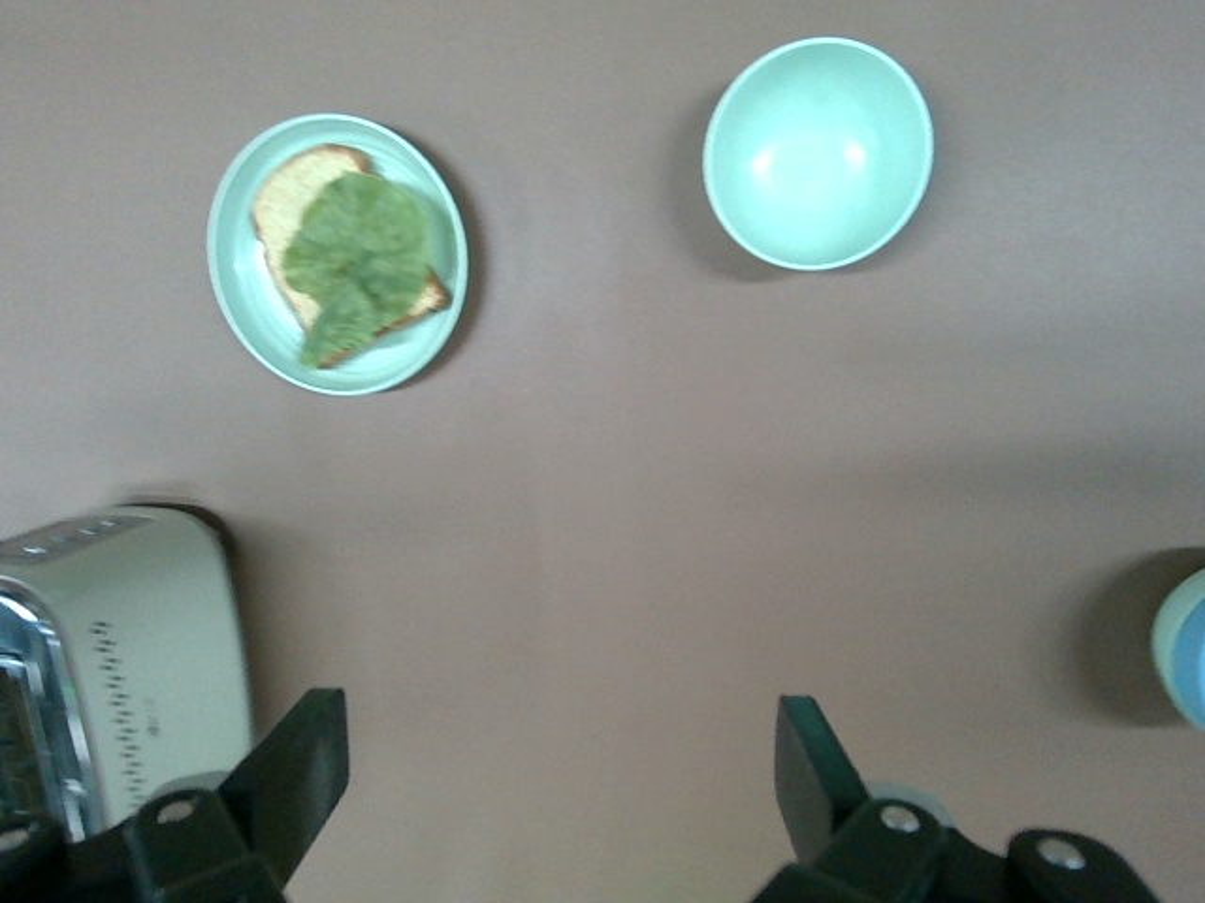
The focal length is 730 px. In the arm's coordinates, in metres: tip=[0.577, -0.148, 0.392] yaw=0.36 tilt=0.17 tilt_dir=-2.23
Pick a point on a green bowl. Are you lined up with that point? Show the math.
Green bowl: at (818, 149)
Where the gripper would land: (668, 450)
Gap right in the image ≈ 0.101 m
Gap up in the image ≈ 0.207 m
Image right, in the arm's axes = (cos(yaw), sin(yaw)) = (cos(0.36), sin(0.36)) = (0.936, 0.352)
Image up, in the arm's axes = (-sin(yaw), cos(yaw)) = (-0.352, 0.936)
Move = gap right × image right + gap up × image up = 0.101 × (0.936, 0.352) + 0.207 × (-0.352, 0.936) = (0.022, 0.229) m
New position = tip + move = (0.577, -0.148) + (0.022, 0.229) = (0.599, 0.081) m
Distance to move = √(0.022² + 0.229²) = 0.230 m
Lined up (within 0.02 m)? 0.230 ≥ 0.02, so no
